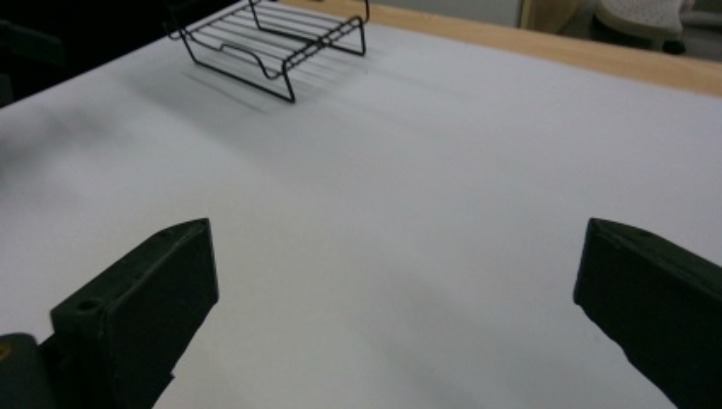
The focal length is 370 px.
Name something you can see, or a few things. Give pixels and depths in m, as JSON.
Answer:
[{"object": "rack", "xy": [275, 38], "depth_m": 0.485}]

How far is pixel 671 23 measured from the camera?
52.23 inches

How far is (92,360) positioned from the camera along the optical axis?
0.185ft

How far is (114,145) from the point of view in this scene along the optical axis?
361 millimetres

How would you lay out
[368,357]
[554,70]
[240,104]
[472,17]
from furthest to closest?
1. [472,17]
2. [240,104]
3. [554,70]
4. [368,357]

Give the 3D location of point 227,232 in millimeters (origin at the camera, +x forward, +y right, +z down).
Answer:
(260, -94, 20)

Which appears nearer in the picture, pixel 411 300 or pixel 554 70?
pixel 411 300

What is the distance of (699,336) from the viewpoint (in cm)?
6.2

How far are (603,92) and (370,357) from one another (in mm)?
287

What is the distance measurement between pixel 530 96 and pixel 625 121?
74 millimetres

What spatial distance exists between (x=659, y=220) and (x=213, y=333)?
0.267 meters

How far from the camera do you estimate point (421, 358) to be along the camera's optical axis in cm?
18.3

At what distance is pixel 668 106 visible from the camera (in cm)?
28.3

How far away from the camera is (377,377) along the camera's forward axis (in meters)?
0.179

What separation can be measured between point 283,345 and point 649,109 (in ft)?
1.032

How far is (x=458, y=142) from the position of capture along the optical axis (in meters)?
0.290

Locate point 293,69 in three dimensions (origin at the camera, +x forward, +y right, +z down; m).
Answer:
(0.416, -0.075, -0.152)

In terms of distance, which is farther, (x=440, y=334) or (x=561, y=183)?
(x=561, y=183)
